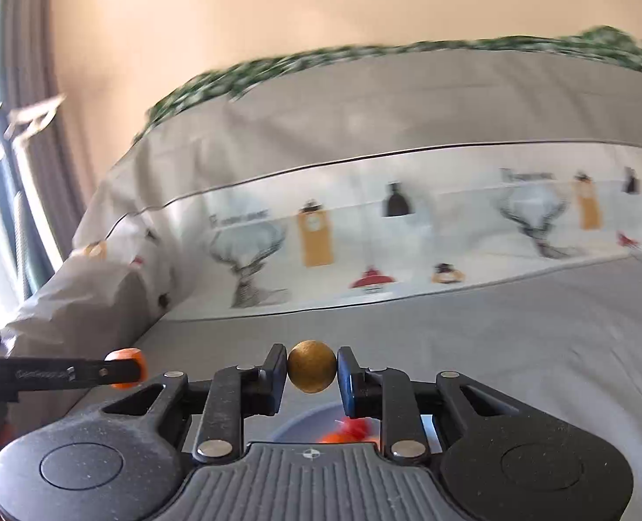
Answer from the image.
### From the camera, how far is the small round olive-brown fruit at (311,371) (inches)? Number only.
5.1

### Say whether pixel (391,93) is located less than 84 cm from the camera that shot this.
Yes.

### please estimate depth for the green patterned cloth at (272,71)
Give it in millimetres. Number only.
666

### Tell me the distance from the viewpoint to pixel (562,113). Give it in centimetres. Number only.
52.0

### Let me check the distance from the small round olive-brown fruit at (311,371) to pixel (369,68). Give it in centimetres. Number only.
64.6

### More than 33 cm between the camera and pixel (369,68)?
Yes.

